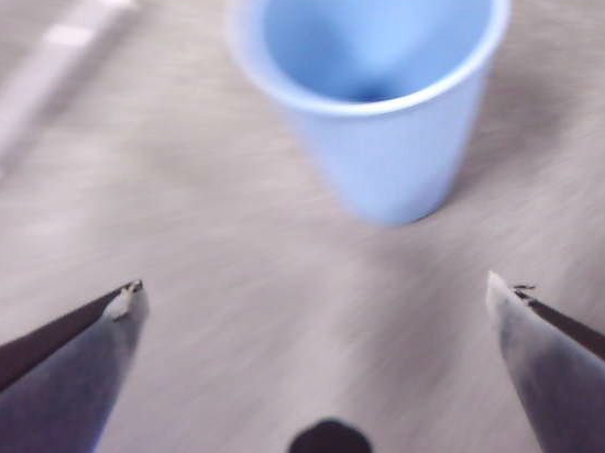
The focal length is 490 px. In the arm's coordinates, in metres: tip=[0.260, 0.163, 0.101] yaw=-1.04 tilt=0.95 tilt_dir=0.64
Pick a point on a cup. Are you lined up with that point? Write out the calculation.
Cup: at (395, 151)
Spot straight below the gripper: (352, 374)
Gap right in the image ≈ 0.024 m
Gap up in the image ≈ 0.052 m
Image right, in the arm's axes = (cos(yaw), sin(yaw)) = (cos(-1.04), sin(-1.04)) = (0.506, -0.862)
Image up, in the arm's axes = (-sin(yaw), cos(yaw)) = (0.862, 0.506)
Move = gap right * image right + gap up * image up = 0.024 * (0.506, -0.862) + 0.052 * (0.862, 0.506) = (0.057, 0.006) m
New position = tip + move = (0.260, 0.163) + (0.057, 0.006) = (0.317, 0.169) m
Length of the move = sqrt(0.057^2 + 0.006^2) = 0.057 m
Lined up (within 0.02 m)? 0.057 >= 0.02, so no
